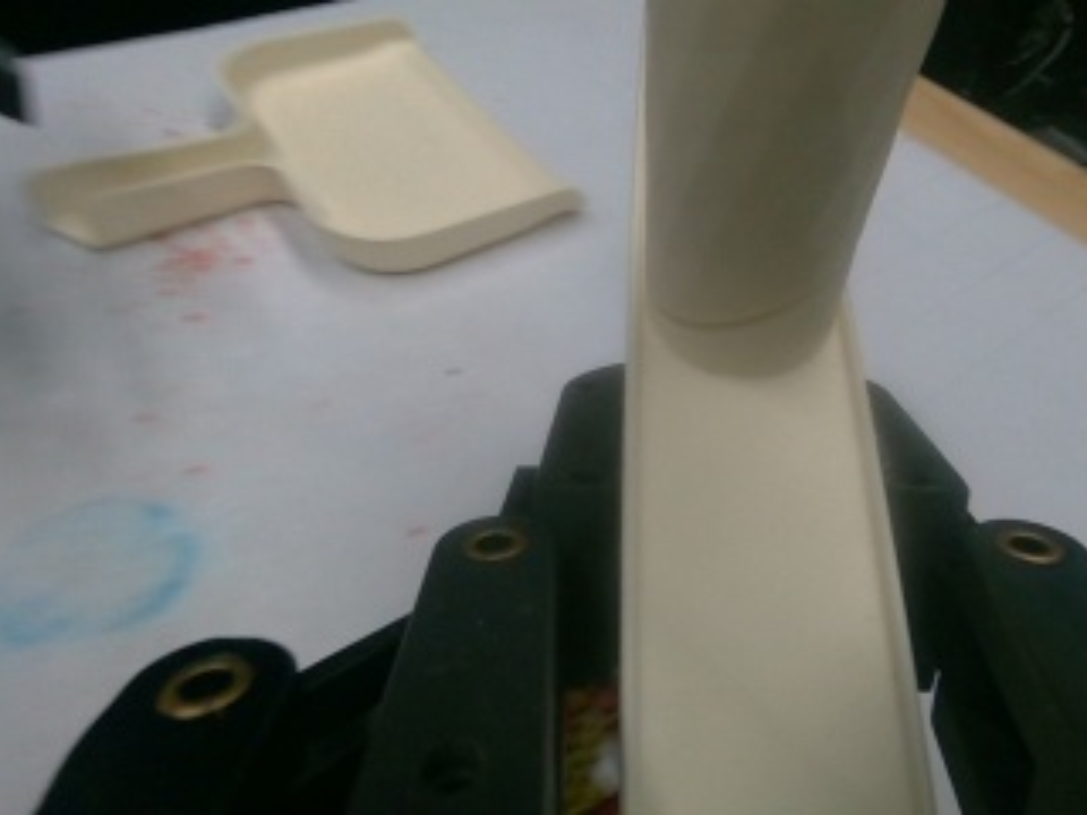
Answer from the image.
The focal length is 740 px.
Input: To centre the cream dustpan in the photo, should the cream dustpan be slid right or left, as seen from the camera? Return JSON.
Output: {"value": "right"}
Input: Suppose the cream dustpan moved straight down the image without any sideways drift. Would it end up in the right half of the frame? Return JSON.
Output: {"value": "no"}
